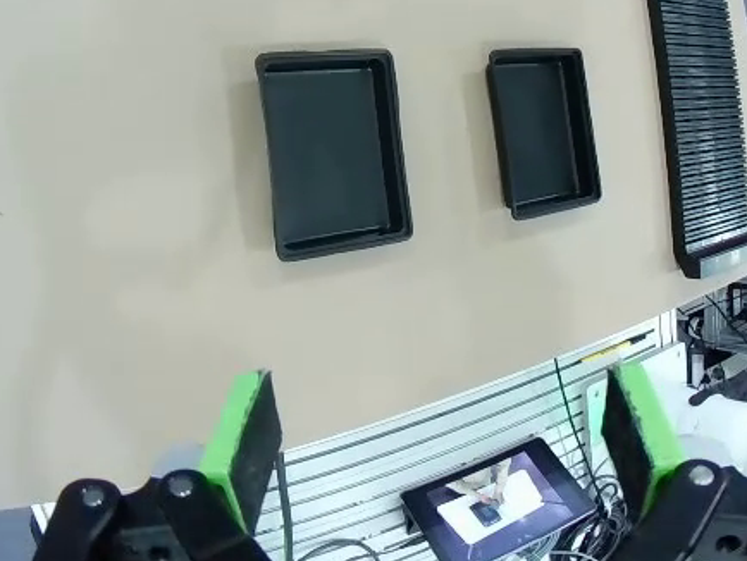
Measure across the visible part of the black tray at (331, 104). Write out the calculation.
Physical size ≈ 18.9 cm
Edge pixels: (323, 52), (345, 251)
Apparent size = √((345 − 323)² + (251 − 52)²) = 200 px
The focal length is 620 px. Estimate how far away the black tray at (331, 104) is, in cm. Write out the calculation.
Depth = focal length × physical size / apparent size = 620 × 18.9 / 200 = 58.6 cm
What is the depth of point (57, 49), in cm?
46.8
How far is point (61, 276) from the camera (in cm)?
47.1
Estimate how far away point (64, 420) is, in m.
0.465
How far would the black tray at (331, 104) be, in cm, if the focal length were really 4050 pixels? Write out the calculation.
Depth = focal length × physical size / apparent size = 4050 × 18.9 / 200 = 382.7 cm
